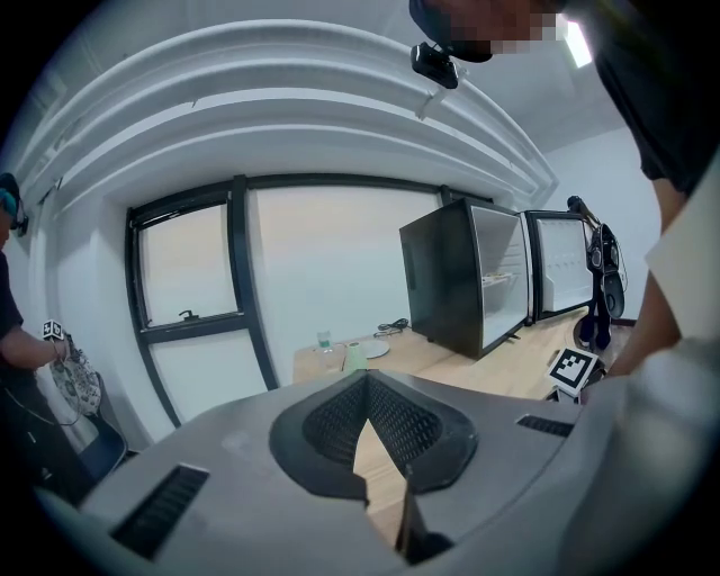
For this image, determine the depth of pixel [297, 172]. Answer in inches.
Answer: Approximately 37.9 inches.
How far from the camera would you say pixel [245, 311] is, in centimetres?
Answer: Maybe 86.6 centimetres.
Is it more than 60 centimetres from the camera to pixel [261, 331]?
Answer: Yes.
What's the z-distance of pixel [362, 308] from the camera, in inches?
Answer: Close to 46.3 inches.
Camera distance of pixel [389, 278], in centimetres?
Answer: The depth is 124.3 centimetres.
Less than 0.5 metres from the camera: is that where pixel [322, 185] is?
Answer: No.
